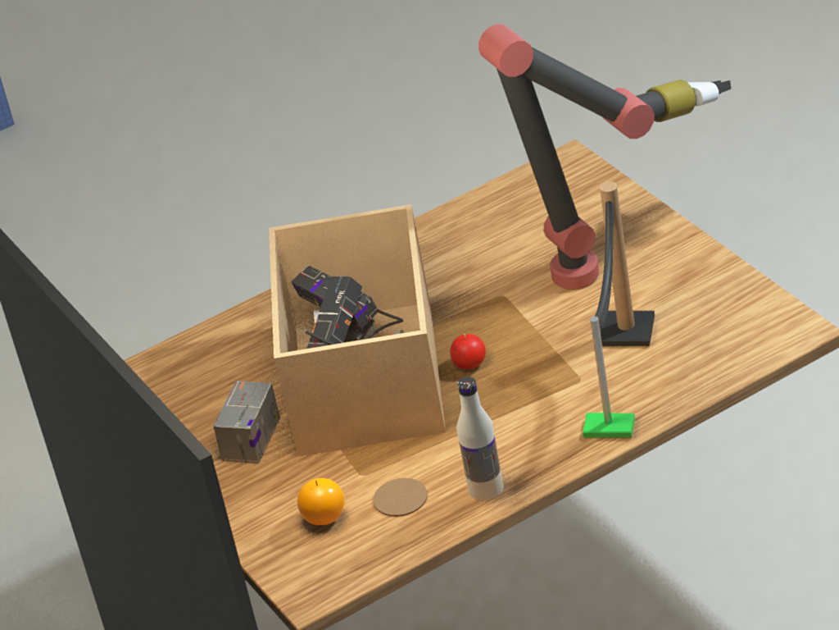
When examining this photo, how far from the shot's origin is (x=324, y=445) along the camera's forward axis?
173.33 inches

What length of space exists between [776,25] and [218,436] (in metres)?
2.67

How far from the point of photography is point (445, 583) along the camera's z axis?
510.5 cm

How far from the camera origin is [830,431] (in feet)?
17.35

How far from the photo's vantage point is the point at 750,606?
4.93 metres

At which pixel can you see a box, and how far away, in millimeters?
(247, 422), 4380 millimeters

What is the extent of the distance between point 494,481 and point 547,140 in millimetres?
638

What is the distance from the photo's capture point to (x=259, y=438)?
14.464 feet

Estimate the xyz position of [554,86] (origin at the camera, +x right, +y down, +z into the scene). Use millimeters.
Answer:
(233, -394, 4400)

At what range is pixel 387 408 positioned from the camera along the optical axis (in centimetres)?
436.3

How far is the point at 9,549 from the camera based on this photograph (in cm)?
538.8

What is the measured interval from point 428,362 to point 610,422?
1.071ft

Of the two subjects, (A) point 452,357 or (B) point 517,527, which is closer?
(A) point 452,357

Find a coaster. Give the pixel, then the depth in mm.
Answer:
[400,497], 4283 mm

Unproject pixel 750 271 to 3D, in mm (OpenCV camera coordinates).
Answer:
(602, -80, 4631)

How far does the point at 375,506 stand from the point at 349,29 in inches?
110.22

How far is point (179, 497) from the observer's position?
3992mm

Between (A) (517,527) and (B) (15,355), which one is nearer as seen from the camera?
(A) (517,527)

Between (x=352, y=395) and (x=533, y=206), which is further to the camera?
(x=533, y=206)
